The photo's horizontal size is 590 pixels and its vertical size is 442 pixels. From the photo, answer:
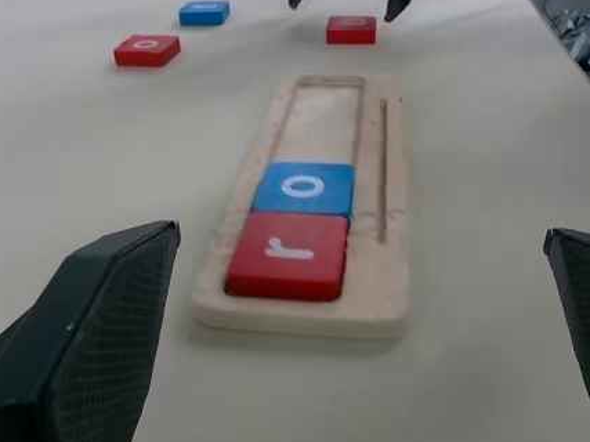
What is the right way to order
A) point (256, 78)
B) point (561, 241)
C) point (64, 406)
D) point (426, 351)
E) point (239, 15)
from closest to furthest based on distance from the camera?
point (64, 406) → point (561, 241) → point (426, 351) → point (256, 78) → point (239, 15)

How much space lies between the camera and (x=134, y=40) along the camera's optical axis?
316 millimetres

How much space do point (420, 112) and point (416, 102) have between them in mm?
12

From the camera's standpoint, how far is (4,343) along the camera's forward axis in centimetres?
6.3

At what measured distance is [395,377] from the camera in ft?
0.445

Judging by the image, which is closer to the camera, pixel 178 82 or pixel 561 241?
pixel 561 241

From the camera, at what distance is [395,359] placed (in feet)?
0.460

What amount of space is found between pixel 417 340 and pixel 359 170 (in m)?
0.069

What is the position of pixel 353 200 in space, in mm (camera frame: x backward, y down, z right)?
(-176, -6, 19)

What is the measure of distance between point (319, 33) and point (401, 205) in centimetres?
21.3

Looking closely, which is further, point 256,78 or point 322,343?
point 256,78

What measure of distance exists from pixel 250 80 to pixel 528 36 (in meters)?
0.182

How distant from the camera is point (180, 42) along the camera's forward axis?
34.7 centimetres

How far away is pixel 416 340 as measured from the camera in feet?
0.475

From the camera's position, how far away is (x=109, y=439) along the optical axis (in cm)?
7.2

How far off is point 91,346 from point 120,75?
0.269m

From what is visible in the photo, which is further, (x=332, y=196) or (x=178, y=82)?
(x=178, y=82)

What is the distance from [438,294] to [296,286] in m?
0.046

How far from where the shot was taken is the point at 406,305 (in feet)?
0.451

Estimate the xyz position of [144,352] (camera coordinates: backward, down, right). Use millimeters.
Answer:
(-86, 20, -23)

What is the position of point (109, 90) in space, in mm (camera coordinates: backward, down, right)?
(-290, -69, -97)

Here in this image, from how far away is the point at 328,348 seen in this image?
0.475 feet

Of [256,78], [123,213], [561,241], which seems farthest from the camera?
[256,78]
